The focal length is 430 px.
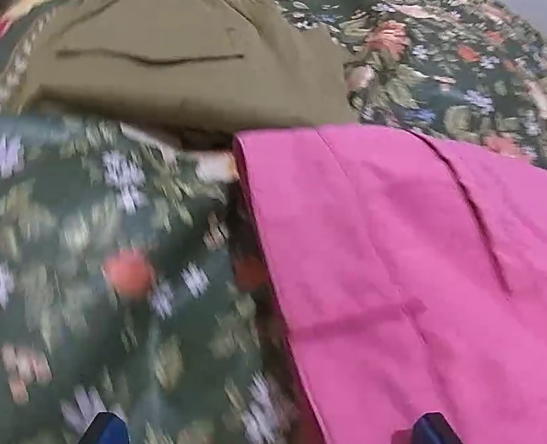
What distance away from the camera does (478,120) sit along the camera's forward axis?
0.336 metres

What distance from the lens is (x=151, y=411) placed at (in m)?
0.154

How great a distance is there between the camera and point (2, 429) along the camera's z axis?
118 mm

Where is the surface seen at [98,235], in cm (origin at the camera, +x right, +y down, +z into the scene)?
(-7.3, 0.4, 16.7)

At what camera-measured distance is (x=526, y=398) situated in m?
0.121

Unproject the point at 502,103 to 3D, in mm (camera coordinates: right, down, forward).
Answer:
(212, -121, 351)

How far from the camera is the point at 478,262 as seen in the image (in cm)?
16.7

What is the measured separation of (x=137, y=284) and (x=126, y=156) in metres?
0.076

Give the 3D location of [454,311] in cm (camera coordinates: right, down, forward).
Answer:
(6.7, 3.1, 14.5)

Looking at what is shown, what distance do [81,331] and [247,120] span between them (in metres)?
0.149

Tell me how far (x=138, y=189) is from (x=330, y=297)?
10.1cm

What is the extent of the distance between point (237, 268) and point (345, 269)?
61 mm

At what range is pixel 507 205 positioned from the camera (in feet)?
0.658

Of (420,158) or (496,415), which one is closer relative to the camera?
(496,415)

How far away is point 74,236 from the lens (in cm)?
16.3

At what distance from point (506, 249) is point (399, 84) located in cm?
20.9

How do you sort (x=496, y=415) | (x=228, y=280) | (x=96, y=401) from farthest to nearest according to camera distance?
(x=228, y=280) → (x=96, y=401) → (x=496, y=415)

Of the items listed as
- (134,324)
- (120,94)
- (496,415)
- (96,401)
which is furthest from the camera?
(120,94)

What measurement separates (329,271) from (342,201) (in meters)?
0.033

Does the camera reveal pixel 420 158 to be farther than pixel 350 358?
Yes

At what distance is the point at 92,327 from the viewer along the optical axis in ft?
0.488

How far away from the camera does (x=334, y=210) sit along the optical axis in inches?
6.71

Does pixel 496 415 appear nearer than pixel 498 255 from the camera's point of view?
Yes
